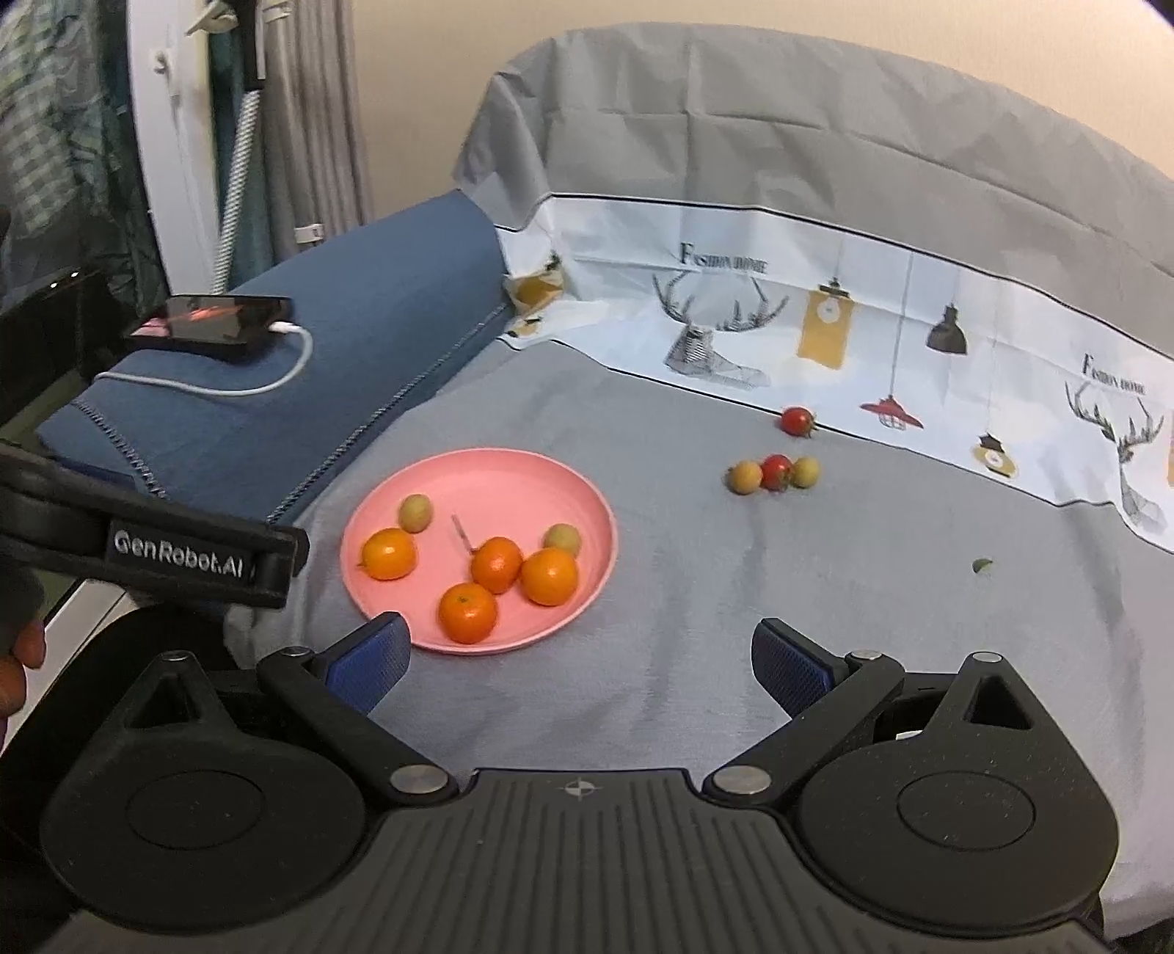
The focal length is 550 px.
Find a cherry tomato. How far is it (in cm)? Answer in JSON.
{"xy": [797, 422], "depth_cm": 51.6}
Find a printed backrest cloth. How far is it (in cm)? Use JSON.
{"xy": [886, 243], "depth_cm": 56.4}
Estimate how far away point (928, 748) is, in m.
0.056
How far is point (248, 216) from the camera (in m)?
0.711
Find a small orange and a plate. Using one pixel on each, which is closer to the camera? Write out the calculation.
Small orange: at (467, 614), depth ≈ 32.9 cm
Plate: at (503, 492), depth ≈ 44.7 cm
Compare the depths: 32.9 < 44.7
Closer to the camera: small orange
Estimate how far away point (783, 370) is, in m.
0.617
